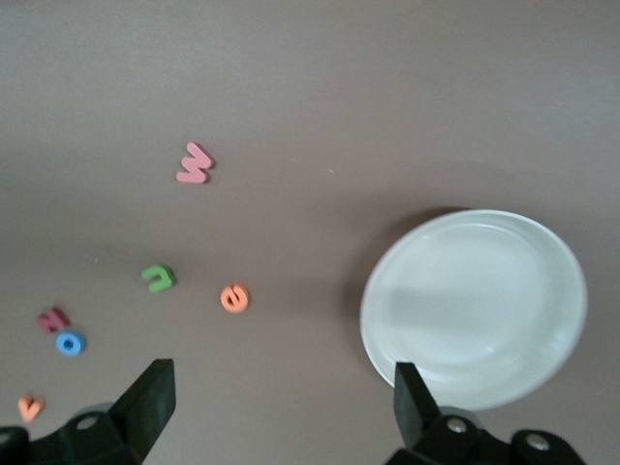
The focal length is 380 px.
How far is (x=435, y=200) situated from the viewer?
33.2 centimetres

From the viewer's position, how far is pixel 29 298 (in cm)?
37.4

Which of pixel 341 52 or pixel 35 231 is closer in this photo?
pixel 341 52

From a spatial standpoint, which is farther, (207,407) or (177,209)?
(207,407)

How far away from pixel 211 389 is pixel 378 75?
34.8 centimetres

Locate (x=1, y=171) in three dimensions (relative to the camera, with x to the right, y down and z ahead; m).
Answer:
(-0.285, -0.057, 0.340)

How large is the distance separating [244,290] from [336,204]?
12.0 centimetres

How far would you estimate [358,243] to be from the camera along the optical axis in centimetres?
34.6

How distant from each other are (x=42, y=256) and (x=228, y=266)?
0.599ft

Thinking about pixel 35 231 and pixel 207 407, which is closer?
pixel 35 231

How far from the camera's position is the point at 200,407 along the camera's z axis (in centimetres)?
40.2

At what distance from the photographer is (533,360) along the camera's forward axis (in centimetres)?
35.6

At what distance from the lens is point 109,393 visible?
0.402 meters

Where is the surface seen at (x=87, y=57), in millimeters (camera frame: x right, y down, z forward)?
(-188, -148, 310)

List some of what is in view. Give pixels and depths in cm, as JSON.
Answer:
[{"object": "beige plate", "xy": [476, 306], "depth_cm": 35.4}]

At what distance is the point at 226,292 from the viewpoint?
36.0 centimetres

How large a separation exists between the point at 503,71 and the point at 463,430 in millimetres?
297

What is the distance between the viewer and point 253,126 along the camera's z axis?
0.321 meters
